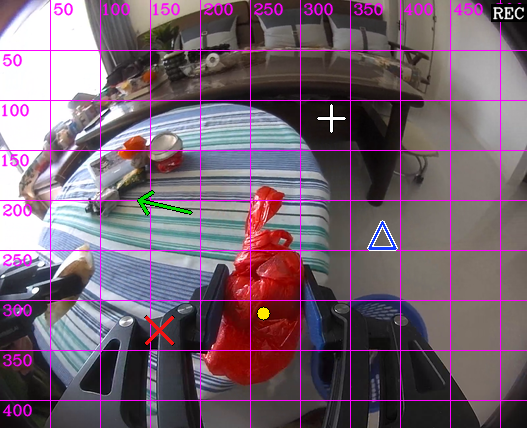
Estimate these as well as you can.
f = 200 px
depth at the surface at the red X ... 61 millimetres
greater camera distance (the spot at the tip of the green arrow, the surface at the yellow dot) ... The spot at the tip of the green arrow
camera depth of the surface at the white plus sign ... 776 millimetres
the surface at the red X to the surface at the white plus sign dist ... 925 millimetres
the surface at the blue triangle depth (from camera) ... 673 millimetres
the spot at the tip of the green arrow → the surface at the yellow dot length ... 271 millimetres
